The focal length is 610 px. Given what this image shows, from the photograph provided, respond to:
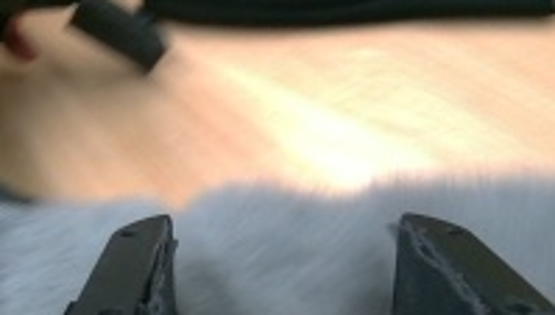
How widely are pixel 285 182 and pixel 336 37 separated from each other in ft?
0.251

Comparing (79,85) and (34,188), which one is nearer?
(34,188)

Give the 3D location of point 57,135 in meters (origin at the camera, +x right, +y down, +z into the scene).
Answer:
(-0.094, -0.009, 0.254)

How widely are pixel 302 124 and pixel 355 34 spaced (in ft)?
0.170

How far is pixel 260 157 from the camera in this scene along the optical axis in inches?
9.05

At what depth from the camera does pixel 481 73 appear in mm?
239

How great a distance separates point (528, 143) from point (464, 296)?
153mm

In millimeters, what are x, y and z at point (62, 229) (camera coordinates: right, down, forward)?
(-53, 18, 144)

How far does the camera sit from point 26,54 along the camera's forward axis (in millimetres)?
267

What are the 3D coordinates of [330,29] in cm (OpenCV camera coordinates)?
(2.2, -5.4, 26.8)

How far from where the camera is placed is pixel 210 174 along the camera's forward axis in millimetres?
228

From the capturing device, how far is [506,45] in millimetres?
246

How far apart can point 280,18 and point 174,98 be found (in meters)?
0.057

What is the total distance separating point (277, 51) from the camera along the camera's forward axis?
26.5 centimetres

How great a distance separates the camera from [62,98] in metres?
0.267

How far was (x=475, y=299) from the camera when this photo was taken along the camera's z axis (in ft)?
0.249

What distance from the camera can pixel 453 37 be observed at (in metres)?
0.254

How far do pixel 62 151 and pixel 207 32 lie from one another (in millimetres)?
85
